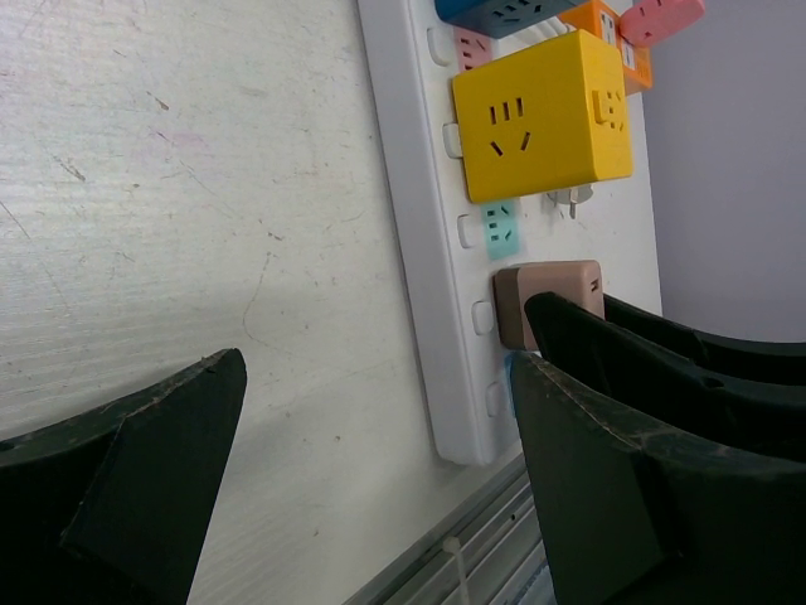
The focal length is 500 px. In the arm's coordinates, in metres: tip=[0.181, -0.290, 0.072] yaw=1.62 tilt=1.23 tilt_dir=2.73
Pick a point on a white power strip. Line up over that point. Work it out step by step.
White power strip: pixel (409, 189)
Going straight down, the gripper lands at: (265, 363)
Gap right in the image: about 0.062 m
Gap up in the image: about 0.080 m
Image right, in the arm's axes = (cos(yaw), sin(yaw)) = (cos(1.62), sin(1.62)) = (-0.049, 0.999)
Image up, in the arm's axes = (-sin(yaw), cos(yaw)) = (-0.999, -0.049)
Move = gap right * image right + gap up * image up = 0.062 * (-0.049, 0.999) + 0.080 * (-0.999, -0.049) = (-0.083, 0.058) m
New position = tip + move = (0.181, -0.290) + (-0.083, 0.058) = (0.098, -0.232) m
Distance to move = sqrt((-0.083)^2 + 0.058^2) = 0.101 m
Lined up to begin with (within 0.02 m)? 0.101 >= 0.02, so no
